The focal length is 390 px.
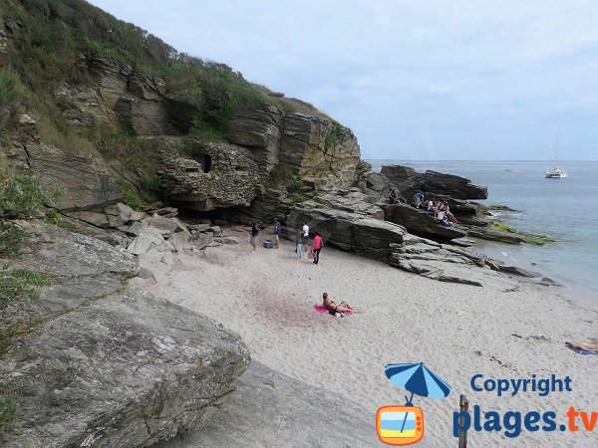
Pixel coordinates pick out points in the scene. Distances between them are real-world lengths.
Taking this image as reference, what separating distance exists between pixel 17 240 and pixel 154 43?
23.3 meters

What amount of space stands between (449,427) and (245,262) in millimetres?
11182

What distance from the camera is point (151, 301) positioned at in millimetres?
5902

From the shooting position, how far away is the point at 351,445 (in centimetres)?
592

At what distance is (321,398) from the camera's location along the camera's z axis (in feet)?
23.7

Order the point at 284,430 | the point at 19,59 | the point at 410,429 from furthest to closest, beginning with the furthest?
1. the point at 19,59
2. the point at 284,430
3. the point at 410,429

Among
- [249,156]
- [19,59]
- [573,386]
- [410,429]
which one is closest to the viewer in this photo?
[410,429]

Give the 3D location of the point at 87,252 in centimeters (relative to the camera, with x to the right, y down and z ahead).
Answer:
(-347, 47, 645)

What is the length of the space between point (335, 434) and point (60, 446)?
4.05m

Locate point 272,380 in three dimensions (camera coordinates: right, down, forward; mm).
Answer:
(-480, 2851, 7141)

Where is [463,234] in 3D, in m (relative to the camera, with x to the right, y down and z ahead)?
(10.84, 0.69, 25.83)

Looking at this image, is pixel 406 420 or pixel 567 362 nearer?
pixel 406 420

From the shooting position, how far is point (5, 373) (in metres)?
3.64

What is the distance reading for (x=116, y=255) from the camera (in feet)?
22.1

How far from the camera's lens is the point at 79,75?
19.7 m

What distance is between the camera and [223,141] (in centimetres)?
2333

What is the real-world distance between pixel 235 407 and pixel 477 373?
7073 millimetres

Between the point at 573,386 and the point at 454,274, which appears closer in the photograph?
the point at 573,386

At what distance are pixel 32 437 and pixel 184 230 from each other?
16223mm

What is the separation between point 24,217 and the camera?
4.53 meters

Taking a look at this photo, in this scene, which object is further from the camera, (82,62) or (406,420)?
(82,62)

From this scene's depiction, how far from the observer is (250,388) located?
656cm

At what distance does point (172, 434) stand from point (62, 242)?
365 centimetres
